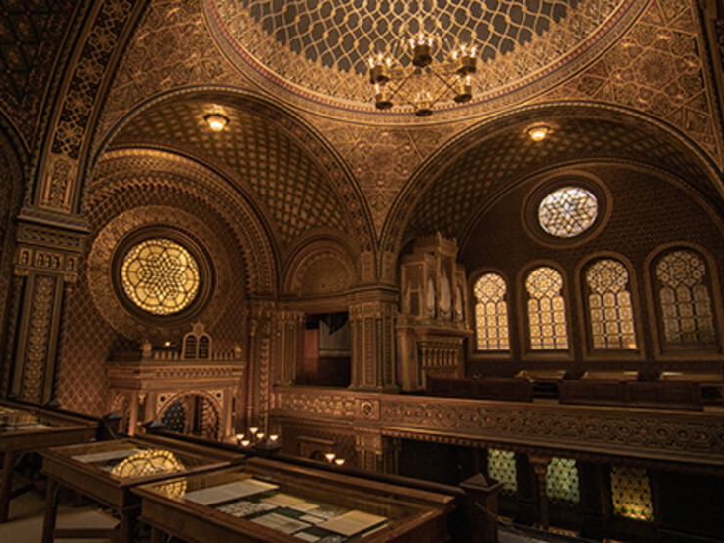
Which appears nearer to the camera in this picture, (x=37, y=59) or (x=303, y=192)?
(x=37, y=59)

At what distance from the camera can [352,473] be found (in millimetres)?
3000

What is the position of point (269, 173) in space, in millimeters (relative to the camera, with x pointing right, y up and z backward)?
(-2430, 2566, -12639)

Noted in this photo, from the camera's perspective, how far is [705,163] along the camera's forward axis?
8992mm

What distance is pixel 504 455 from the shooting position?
41.8 ft

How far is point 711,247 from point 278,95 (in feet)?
34.2

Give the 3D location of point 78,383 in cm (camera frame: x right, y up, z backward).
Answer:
(-578, -228, -974)

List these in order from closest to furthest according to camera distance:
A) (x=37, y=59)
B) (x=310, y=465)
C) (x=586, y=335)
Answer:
(x=310, y=465), (x=37, y=59), (x=586, y=335)

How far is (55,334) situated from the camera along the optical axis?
730 cm

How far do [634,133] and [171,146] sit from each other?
420 inches

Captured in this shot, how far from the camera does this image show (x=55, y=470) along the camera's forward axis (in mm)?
3230

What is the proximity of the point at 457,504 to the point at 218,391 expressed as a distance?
1012 cm

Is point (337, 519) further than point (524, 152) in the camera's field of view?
No

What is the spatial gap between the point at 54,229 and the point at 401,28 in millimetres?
8116

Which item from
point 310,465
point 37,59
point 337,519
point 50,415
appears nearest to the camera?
point 337,519

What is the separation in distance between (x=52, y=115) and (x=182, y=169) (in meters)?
4.53

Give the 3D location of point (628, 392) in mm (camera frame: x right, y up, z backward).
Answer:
(4921, -2235, -9162)

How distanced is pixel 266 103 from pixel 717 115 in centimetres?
837

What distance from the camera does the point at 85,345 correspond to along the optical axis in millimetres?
9977

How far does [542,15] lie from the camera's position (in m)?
9.90

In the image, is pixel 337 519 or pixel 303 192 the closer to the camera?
pixel 337 519

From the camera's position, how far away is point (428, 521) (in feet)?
7.41

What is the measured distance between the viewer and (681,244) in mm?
11867
